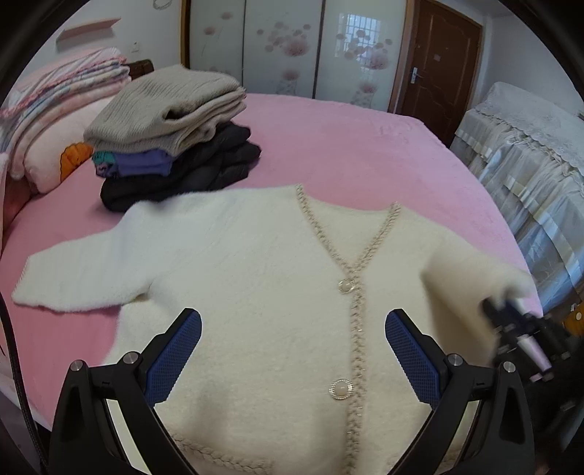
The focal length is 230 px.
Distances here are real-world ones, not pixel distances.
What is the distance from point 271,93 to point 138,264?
2131 millimetres

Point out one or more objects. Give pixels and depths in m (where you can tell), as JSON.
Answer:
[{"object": "brown door", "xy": [438, 62]}, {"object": "pink bed", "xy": [347, 146], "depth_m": 0.614}, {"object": "cream fuzzy cardigan", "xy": [263, 278], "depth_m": 0.274}]

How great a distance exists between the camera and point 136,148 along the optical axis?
27.8 cm

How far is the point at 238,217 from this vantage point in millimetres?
340

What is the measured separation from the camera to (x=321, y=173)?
482mm

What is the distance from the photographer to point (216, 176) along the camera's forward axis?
39.4cm

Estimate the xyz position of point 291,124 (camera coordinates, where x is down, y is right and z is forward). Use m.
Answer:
(-0.463, 0.005, 0.749)

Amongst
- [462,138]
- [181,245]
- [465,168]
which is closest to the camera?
[181,245]

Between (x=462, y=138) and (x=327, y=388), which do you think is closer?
(x=327, y=388)

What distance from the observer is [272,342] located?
0.219 metres

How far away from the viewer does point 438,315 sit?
0.808ft

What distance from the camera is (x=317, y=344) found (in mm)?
222

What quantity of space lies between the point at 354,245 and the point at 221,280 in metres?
0.197

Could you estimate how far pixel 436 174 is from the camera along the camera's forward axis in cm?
54.8

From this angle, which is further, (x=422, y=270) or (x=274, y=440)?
(x=422, y=270)

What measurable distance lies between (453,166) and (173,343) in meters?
0.906

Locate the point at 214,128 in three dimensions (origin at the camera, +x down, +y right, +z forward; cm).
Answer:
(-21.4, -13.6, 34.4)

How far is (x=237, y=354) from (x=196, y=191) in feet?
0.917
